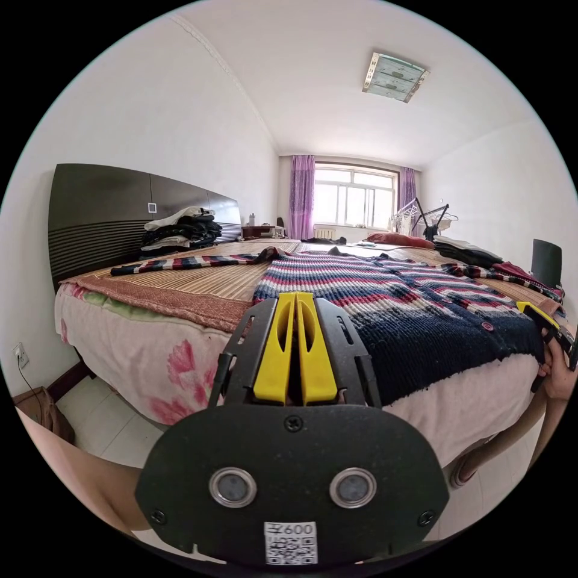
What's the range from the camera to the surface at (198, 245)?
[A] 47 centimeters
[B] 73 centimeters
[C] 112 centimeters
[C]
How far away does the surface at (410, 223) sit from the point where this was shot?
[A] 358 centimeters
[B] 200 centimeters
[A]
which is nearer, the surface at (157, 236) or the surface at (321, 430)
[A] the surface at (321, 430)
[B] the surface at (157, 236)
[A]
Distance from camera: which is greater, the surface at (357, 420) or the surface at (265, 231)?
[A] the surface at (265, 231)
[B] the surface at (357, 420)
[A]
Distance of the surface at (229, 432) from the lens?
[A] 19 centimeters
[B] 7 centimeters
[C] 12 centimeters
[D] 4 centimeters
[D]
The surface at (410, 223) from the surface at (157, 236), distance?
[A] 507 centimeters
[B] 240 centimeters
[A]
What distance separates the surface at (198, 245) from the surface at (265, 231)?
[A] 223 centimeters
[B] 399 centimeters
[A]
